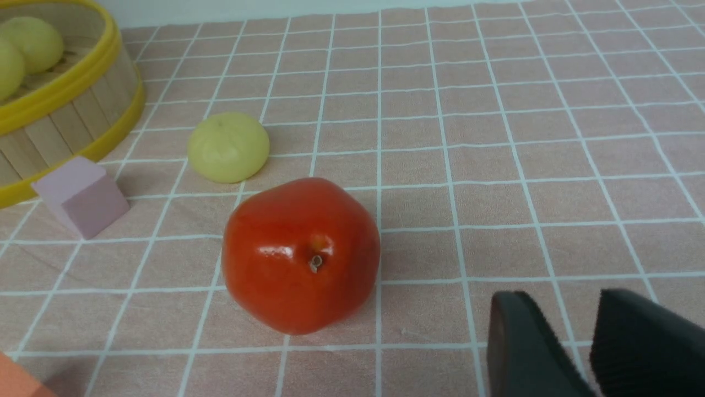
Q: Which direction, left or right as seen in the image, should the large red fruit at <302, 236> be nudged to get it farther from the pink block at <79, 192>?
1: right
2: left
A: 1
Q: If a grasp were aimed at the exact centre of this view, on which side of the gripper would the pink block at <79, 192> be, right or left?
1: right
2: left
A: 2
